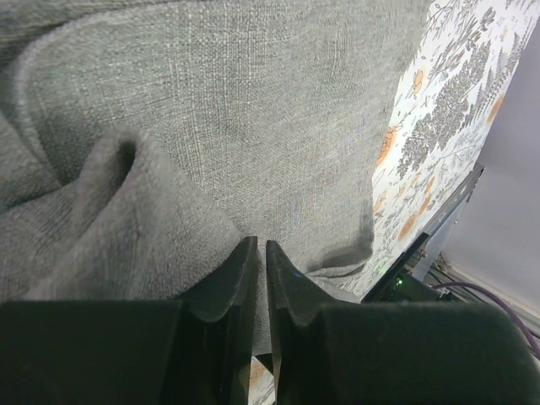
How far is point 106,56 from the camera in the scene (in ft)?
0.280

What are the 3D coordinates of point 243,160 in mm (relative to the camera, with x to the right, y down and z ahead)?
(-8, -19, 139)

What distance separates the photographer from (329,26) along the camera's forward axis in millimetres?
136

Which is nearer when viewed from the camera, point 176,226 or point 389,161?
point 176,226

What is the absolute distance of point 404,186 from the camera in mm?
313

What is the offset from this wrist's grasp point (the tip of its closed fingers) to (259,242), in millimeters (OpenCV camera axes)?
(-1, 1, 20)

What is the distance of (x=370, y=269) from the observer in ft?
1.218

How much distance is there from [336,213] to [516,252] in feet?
1.985

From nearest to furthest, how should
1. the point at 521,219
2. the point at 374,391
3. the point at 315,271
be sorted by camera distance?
the point at 374,391
the point at 315,271
the point at 521,219

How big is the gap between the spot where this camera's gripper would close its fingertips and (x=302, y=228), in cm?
5.2

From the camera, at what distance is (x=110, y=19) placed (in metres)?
0.082

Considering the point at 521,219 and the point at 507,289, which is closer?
the point at 521,219

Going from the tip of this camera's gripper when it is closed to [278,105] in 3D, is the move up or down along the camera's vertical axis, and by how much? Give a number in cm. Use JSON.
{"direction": "up", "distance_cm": 6.0}

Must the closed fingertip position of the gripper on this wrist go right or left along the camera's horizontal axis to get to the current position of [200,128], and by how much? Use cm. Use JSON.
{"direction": "left", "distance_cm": 2.1}

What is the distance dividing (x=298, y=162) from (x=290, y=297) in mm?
97

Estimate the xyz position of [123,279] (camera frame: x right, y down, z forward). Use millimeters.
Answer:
(-38, 20, 90)

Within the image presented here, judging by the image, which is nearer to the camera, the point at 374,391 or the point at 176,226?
the point at 374,391

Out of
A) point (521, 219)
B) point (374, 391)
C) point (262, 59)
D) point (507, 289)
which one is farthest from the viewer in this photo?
point (507, 289)

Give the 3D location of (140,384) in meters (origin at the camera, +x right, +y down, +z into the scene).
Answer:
(-0.012, 0.017, 0.031)

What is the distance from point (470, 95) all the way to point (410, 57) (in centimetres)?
18.1

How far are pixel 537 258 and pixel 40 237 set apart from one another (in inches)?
30.31

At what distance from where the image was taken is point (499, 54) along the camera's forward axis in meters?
0.335

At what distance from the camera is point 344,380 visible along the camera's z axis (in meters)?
0.032

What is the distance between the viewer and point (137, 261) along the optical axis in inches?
3.64

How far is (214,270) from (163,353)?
2.61 inches

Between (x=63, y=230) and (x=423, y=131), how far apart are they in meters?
0.279

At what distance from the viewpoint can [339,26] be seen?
5.54 inches
